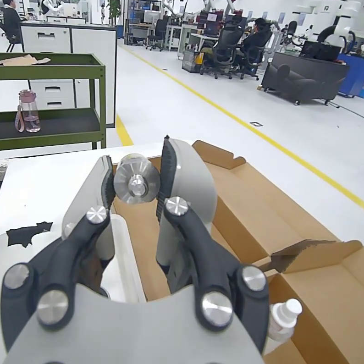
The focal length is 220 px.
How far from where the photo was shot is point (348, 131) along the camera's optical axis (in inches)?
117.67

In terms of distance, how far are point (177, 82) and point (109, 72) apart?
2.078m

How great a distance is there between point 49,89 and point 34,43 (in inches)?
14.21

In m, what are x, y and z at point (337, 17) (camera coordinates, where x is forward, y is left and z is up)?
(3.131, -2.274, 2.359)

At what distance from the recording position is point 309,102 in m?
3.781

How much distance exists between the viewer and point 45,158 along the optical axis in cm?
58.8

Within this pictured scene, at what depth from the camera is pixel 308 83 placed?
3398mm

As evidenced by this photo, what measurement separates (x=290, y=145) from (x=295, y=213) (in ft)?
6.421

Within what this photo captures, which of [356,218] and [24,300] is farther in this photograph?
[356,218]

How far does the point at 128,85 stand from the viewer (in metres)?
3.126

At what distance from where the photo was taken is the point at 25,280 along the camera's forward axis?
6.4 centimetres

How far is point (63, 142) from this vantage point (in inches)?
37.91

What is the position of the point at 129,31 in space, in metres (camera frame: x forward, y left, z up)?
(5.391, 1.413, 4.108)

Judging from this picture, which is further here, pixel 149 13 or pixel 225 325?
pixel 149 13

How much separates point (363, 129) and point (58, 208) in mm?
3879

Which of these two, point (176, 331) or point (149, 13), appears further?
point (149, 13)

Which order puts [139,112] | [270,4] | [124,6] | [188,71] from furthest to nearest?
1. [270,4]
2. [124,6]
3. [188,71]
4. [139,112]

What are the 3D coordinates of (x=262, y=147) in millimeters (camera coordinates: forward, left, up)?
(2186, -741, 328)

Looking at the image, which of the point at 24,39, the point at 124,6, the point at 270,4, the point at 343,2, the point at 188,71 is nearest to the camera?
the point at 24,39

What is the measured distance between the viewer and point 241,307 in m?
0.071

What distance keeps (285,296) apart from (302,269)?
2.46 inches

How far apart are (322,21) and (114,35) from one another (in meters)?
3.370

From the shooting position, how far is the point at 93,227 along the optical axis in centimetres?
8.1
